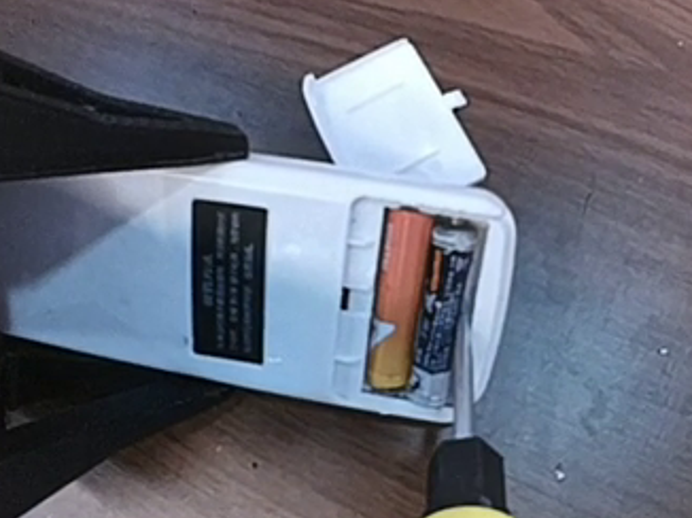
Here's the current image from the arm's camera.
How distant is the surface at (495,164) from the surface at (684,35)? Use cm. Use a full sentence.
The segment joining the surface at (684,35) and the surface at (495,164) has a length of 7.5 centimetres.

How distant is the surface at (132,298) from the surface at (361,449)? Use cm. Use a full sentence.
The segment joining the surface at (361,449) and the surface at (132,298) has a length of 6.9 centimetres.

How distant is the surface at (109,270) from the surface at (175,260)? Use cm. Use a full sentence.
The segment joining the surface at (175,260) and the surface at (109,270) has a length of 1.7 centimetres.

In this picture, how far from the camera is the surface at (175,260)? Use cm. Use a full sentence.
The distance from the camera to the surface at (175,260) is 15.6 centimetres.

